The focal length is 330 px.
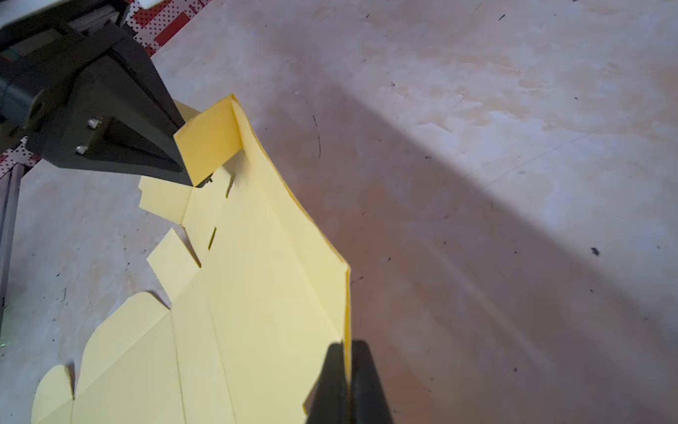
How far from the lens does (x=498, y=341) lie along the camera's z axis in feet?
0.558

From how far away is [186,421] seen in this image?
8.46 inches

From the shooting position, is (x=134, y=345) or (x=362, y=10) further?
(x=362, y=10)

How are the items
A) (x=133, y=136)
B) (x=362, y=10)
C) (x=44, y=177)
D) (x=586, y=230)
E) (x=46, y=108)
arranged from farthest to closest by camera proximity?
(x=44, y=177)
(x=362, y=10)
(x=133, y=136)
(x=586, y=230)
(x=46, y=108)

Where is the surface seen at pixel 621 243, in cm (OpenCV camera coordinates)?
(13.7, 1.4, 16.2)

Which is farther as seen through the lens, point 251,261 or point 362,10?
point 362,10

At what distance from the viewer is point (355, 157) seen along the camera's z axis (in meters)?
0.253

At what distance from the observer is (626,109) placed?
182 millimetres

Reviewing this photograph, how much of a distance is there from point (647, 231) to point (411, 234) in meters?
0.114

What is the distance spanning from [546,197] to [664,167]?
0.055m

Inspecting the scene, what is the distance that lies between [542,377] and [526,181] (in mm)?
94

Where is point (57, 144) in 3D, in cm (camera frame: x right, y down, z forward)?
(-14.5, -3.3, 17.1)

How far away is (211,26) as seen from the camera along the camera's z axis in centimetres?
46.2

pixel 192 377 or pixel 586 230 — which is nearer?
pixel 586 230

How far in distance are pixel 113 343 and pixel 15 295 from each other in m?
0.208

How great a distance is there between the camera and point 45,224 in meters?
0.423

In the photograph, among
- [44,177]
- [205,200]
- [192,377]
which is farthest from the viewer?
[44,177]

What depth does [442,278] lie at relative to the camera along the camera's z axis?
0.631ft

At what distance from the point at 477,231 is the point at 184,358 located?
20.7cm

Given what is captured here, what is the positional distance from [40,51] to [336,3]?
0.292 meters

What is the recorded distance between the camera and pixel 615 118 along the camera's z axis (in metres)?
0.183

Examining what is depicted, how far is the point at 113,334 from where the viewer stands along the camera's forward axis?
28.3 centimetres

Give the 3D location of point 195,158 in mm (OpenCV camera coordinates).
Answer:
(-83, -30, 193)
